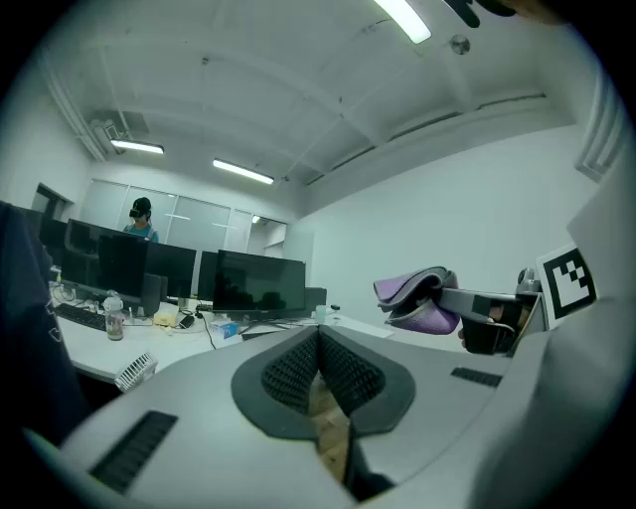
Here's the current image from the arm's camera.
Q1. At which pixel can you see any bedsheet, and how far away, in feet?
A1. I'd need a view that shows the bedsheet, and this one doesn't.

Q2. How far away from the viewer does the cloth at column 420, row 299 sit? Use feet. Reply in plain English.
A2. The scene depth at the cloth at column 420, row 299 is 0.6ft.

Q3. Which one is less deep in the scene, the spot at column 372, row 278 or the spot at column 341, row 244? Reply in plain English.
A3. Between the spot at column 372, row 278 and the spot at column 341, row 244, the lens is nearest to the spot at column 372, row 278.

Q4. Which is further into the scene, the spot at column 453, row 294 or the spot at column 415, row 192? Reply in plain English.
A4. Of the pair the spot at column 453, row 294 and the spot at column 415, row 192, the one farther out is the spot at column 415, row 192.

